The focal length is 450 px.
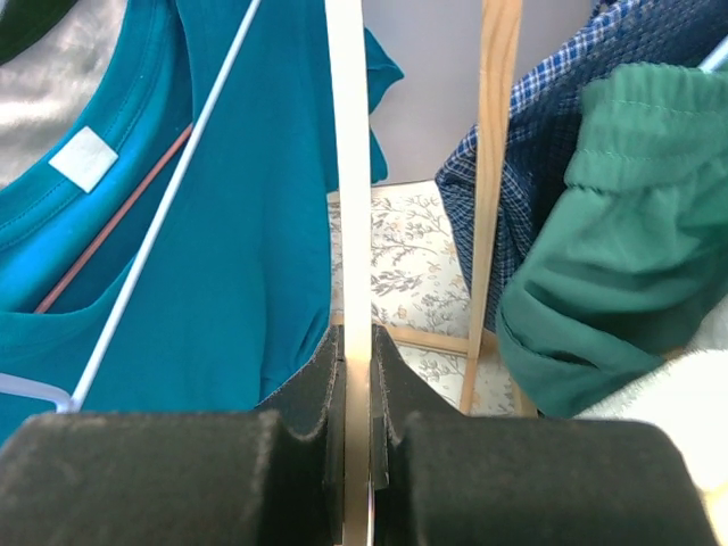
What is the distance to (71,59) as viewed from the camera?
233 millimetres

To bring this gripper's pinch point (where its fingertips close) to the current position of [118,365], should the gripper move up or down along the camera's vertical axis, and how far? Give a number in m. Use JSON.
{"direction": "down", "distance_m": 0.033}

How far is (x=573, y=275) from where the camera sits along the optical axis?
0.662ft

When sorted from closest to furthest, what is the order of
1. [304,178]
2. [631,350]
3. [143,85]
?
1. [143,85]
2. [631,350]
3. [304,178]

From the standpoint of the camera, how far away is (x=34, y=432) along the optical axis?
3.4 centimetres

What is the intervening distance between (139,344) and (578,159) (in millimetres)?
262

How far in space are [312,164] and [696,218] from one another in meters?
0.261

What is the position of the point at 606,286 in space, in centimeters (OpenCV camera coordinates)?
(12.1, 0.4, 22.2)

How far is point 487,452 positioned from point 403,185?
672mm

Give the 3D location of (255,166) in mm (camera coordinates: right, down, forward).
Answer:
(-78, -79, 317)

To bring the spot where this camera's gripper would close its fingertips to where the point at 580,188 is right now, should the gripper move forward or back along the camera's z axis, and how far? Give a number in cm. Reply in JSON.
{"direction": "forward", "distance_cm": 3.0}

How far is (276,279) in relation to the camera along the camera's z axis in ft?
1.334

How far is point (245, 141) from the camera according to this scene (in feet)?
0.977

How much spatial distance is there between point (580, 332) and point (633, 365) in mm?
97

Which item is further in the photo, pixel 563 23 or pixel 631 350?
pixel 563 23

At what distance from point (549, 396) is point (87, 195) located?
0.318m

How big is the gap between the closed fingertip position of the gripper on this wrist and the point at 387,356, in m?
0.039

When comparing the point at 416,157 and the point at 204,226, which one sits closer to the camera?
the point at 204,226

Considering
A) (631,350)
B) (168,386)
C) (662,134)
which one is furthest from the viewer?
(168,386)

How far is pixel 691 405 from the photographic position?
16.4 centimetres

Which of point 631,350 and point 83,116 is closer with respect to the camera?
point 83,116

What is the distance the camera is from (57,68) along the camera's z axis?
22.9 cm

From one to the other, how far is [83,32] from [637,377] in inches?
15.85

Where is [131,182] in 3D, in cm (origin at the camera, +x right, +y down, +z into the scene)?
(-12.5, -5.1, 23.7)

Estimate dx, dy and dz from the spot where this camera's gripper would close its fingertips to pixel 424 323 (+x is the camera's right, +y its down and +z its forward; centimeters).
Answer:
(8.1, 4.1, 44.2)

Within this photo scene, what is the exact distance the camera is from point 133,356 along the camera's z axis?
0.276m

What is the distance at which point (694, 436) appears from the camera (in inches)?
6.20
